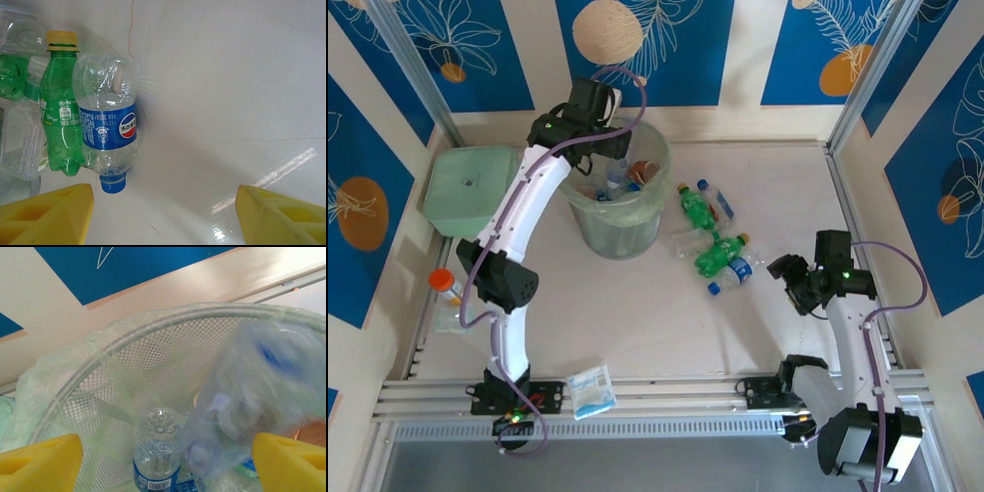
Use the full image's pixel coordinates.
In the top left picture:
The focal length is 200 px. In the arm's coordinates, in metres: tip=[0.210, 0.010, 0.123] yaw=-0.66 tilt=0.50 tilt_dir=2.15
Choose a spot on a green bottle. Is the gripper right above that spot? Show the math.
Green bottle: pixel (60, 115)
Going straight down, the gripper lands at: (218, 125)
Gap right in the picture ≈ -0.151 m
Gap up in the picture ≈ 0.004 m
Picture right, in the arm's axes = (cos(yaw), sin(yaw)) = (cos(-0.66), sin(-0.66)) = (0.790, -0.613)
Picture up, in the arm's axes = (-sin(yaw), cos(yaw)) = (0.613, 0.790)
Move = gap right * picture right + gap up * picture up = -0.151 * (0.790, -0.613) + 0.004 * (0.613, 0.790) = (-0.117, 0.096) m
Target = tip + move = (0.210, 0.010) + (-0.117, 0.096) = (0.093, 0.106) m
Distance to move = sqrt((-0.117)^2 + 0.096^2) = 0.151 m
Lined up (within 0.02 m)? 0.151 >= 0.02, so no
